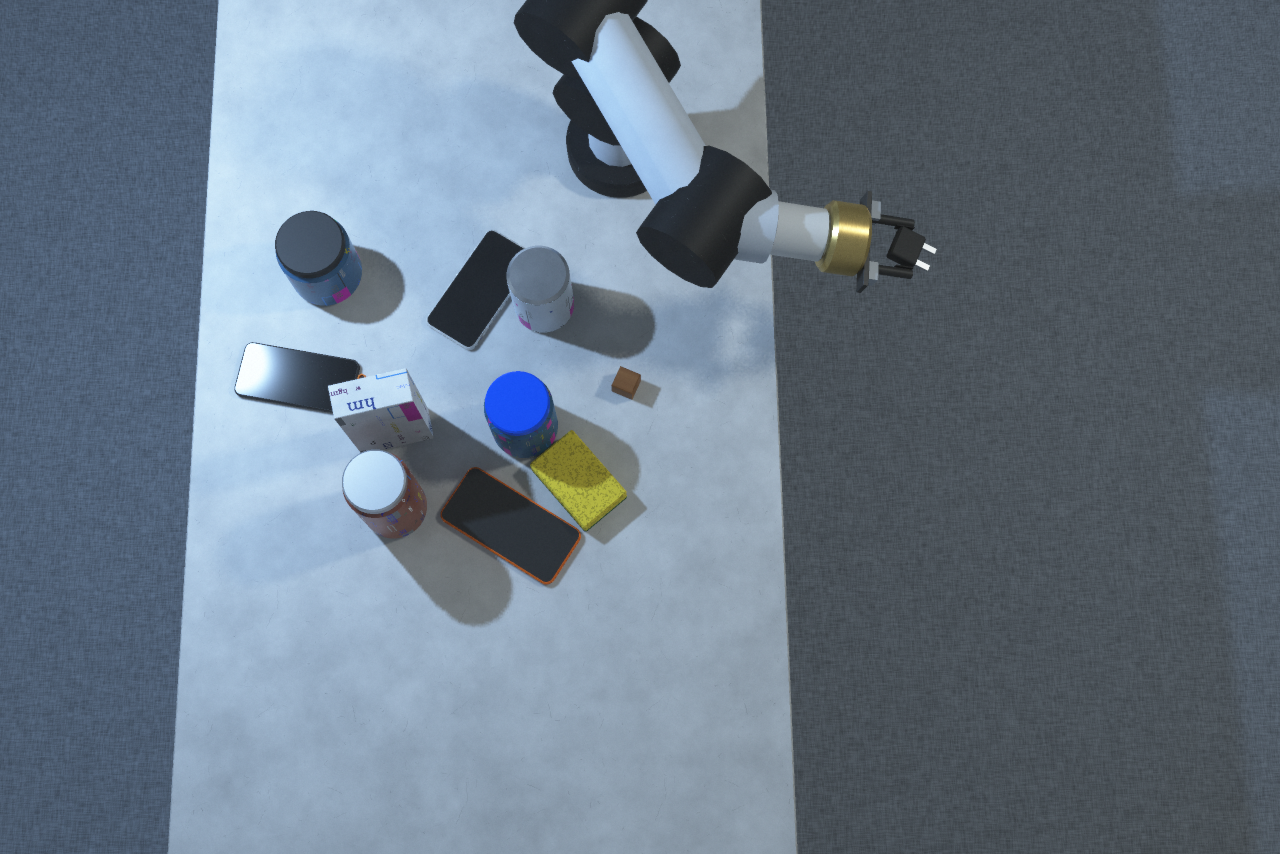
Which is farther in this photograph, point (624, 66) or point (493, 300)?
point (493, 300)

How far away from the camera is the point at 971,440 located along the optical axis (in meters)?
2.544

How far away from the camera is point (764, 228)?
160.4 centimetres

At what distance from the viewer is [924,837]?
93.74 inches

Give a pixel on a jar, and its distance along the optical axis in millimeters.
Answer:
(521,414), 1734 millimeters

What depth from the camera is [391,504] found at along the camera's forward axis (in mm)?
1674

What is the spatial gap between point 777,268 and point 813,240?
39.60 inches

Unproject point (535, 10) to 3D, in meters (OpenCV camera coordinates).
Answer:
(-0.110, -0.437, 1.601)

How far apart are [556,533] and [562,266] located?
1.032 ft

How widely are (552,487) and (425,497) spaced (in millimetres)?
153

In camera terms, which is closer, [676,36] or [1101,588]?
[676,36]

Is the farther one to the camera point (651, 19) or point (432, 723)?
point (651, 19)

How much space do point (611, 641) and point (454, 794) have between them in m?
0.249

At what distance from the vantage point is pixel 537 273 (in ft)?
5.842

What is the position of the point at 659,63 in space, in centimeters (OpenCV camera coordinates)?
(2.2, -41.2, 172.7)

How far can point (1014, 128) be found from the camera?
8.820ft

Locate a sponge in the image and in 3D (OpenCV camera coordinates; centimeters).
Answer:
(578, 480), at (-7.3, 6.3, 180.1)

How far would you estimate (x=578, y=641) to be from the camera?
1780mm

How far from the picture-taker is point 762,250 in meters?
1.615
